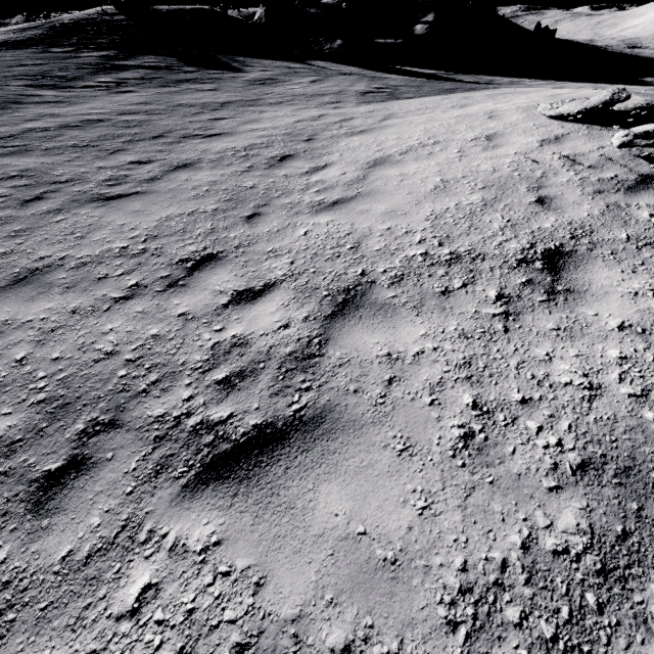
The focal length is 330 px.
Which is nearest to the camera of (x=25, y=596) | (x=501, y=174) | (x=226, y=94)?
(x=25, y=596)

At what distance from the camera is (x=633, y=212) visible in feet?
12.7

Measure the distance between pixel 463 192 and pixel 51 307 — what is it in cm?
555

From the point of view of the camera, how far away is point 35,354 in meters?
3.22

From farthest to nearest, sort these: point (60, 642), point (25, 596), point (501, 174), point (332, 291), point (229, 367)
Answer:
point (501, 174)
point (332, 291)
point (229, 367)
point (25, 596)
point (60, 642)

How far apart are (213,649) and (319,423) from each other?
132 cm

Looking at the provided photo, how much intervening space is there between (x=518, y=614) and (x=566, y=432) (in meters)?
1.11

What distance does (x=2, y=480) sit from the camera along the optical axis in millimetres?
2357

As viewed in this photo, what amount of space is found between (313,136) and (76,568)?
9014 millimetres

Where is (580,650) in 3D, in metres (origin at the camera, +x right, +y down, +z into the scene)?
(1.18, 1.50, 1.52)

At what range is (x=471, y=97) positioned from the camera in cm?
1018

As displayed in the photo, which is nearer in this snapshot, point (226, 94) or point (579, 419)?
point (579, 419)

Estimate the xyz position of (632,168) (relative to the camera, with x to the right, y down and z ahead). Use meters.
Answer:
(4.29, -2.24, 4.60)

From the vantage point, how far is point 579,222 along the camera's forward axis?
12.8 ft

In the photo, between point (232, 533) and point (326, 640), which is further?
point (232, 533)

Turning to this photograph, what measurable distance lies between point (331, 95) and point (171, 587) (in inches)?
584

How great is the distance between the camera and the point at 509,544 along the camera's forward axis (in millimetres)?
1805

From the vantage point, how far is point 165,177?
21.7 feet

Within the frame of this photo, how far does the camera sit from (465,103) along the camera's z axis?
9586mm

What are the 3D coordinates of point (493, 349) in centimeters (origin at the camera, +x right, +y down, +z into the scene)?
(139, 19, 274)

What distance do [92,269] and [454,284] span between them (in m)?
4.50

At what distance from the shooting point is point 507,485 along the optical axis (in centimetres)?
199
